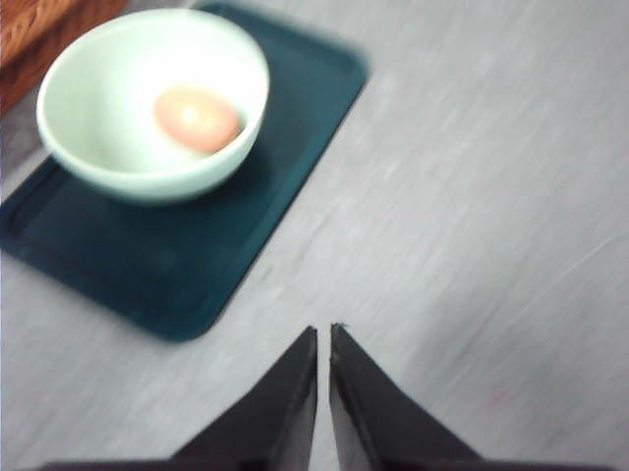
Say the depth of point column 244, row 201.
Around 31 centimeters
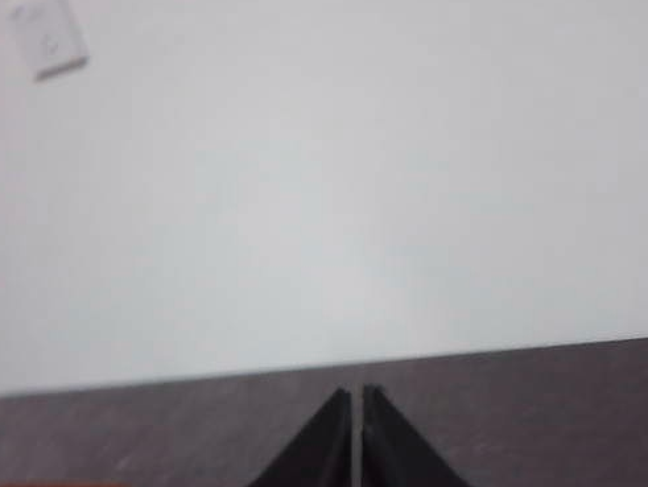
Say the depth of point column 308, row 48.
Around 70 centimeters
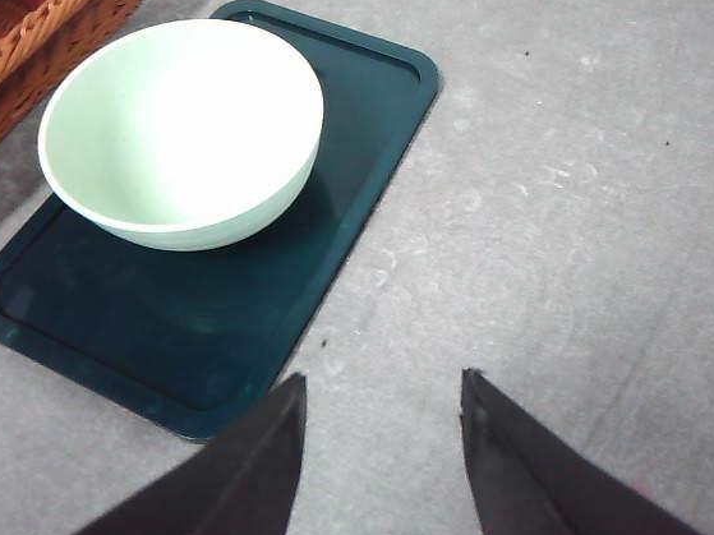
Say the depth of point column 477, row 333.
Around 29 centimeters
